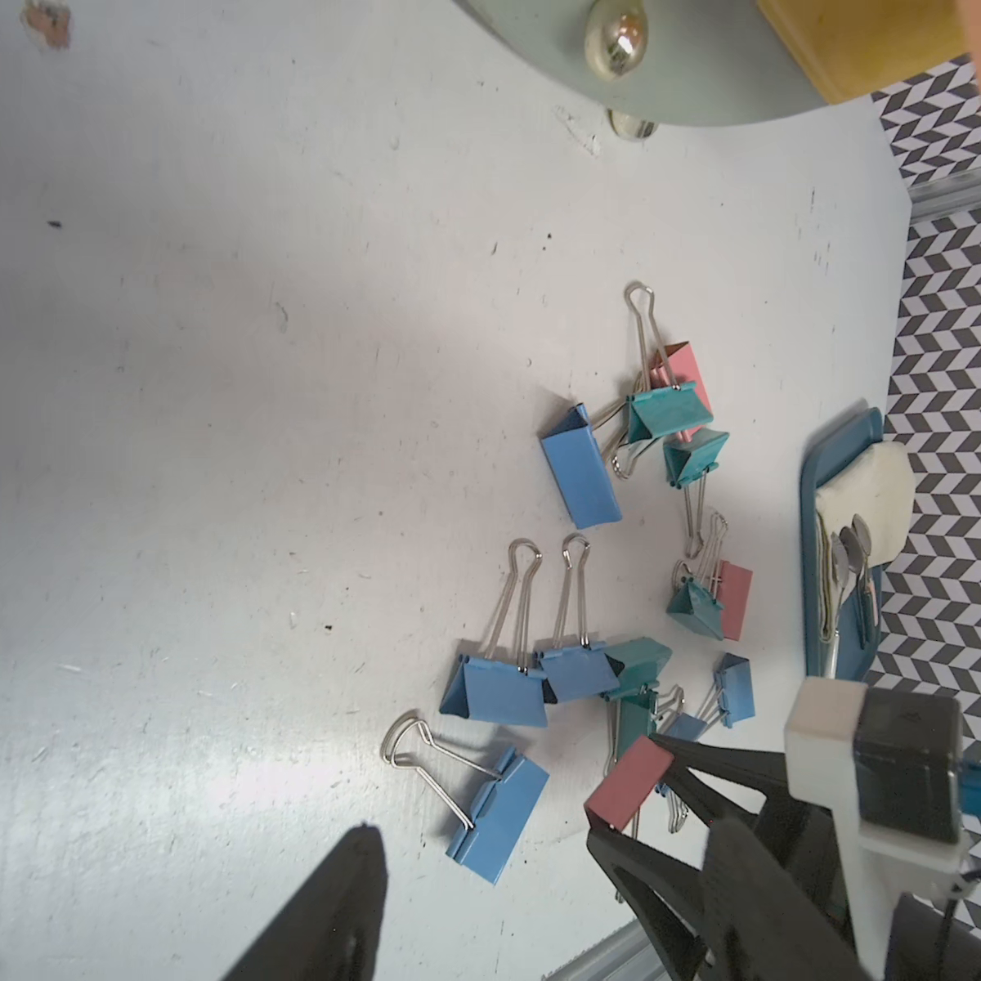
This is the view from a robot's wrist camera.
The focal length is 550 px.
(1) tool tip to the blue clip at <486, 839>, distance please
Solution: 180 millimetres
